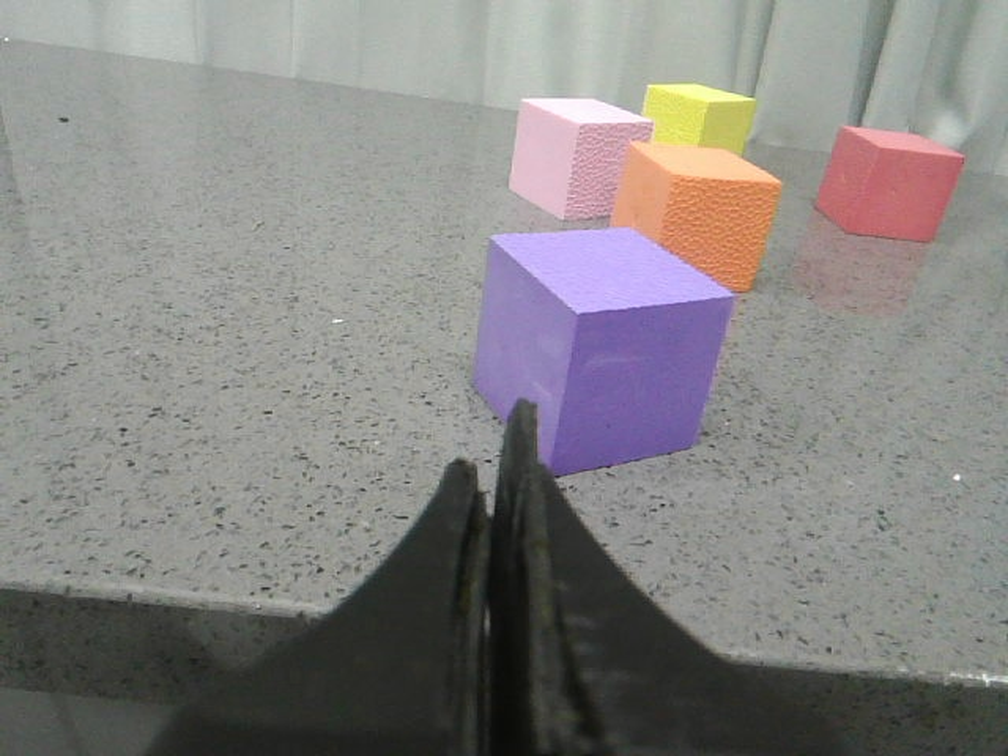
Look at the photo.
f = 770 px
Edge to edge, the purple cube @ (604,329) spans 3.2 inches.
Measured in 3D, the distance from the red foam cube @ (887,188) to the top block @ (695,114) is 5.7 inches.
